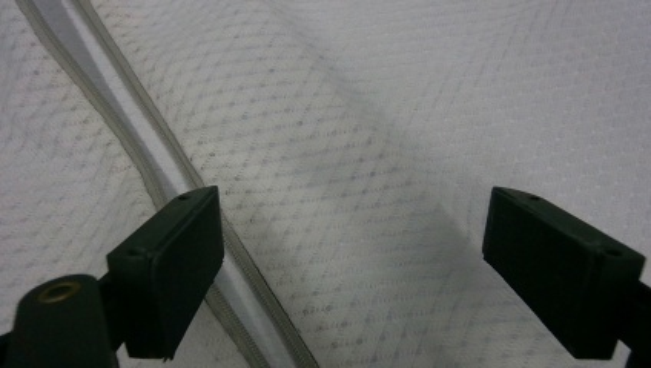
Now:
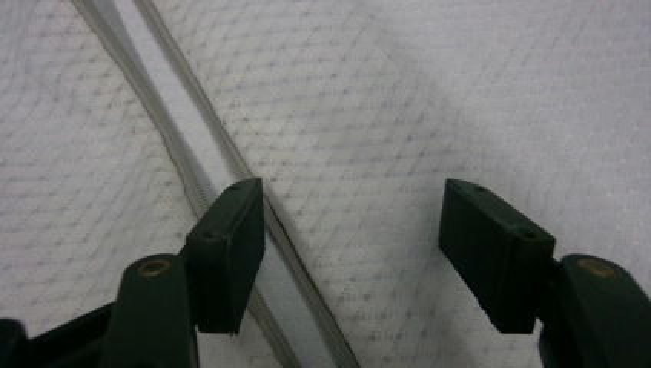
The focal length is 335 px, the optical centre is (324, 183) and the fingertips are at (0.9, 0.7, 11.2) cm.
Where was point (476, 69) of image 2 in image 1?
[417, 97]
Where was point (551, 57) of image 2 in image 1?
[481, 82]
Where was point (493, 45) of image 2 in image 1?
[430, 75]
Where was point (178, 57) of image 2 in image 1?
[148, 102]
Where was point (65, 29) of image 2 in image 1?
[49, 84]
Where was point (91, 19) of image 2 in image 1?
[72, 72]
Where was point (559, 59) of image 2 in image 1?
[487, 83]
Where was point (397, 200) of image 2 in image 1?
[355, 217]
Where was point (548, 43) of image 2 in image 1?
[477, 71]
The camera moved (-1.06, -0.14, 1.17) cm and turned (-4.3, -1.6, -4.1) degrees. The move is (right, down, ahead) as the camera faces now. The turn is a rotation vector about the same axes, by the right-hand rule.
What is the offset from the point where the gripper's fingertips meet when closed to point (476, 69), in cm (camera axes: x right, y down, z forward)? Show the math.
Same point in image 1: (417, 97)
Lens distortion: small
Corrected for the turn = (417, 97) rotated by (4.3, 1.6, 4.1) degrees = (436, 76)
Shift in x = 436 − 476 = -40 px
Pixels from centre = 436 − 324 = 112 px
Depth = (focal length × move right − pixels from centre × move ahead) / shift = (335 × (-1.06) − 112 × 1.17) / (-40) = (-355.1 − 131.04) / (-40) = -486.14 / (-40) = 12.2 cm
Right of the camera = (x − centre x) × depth / focal length = (476 − 324) × 12.2 / 335 = 5.5 cm
Down from the camera = (y − centre y) × depth / focal length = (69 − 183) × 12.2 / 335 = -4.2 cm
Offset = (right, down, depth) − fingertips = (5.5, -4.2, 12.2) − (0.9, 0.7, 11.2) = (4.6, -4.9, 1.0) cm
Between the fingers? no
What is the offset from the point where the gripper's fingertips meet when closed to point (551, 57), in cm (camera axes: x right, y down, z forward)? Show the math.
Same point in image 1: (481, 82)
Lens distortion: small
Corrected for the turn = (481, 82) rotated by (4.3, 1.6, 4.1) degrees = (505, 65)
Shift in x = 505 − 551 = -46 px
Pixels from centre = 505 − 324 = 181 px
Depth = (focal length × move right − pixels from centre × move ahead) / shift = (335 × (-1.06) − 181 × 1.17) / (-46) = (-355.1 − 211.77) / (-46) = -566.87 / (-46) = 12.3 cm
Right of the camera = (x − centre x) × depth / focal length = (551 − 324) × 12.3 / 335 = 8.3 cm
Down from the camera = (y − centre y) × depth / focal length = (57 − 183) × 12.3 / 335 = -4.6 cm
Offset = (right, down, depth) − fingertips = (8.3, -4.6, 12.3) − (0.9, 0.7, 11.2) = (7.4, -5.3, 1.1) cm
Between the fingers? no
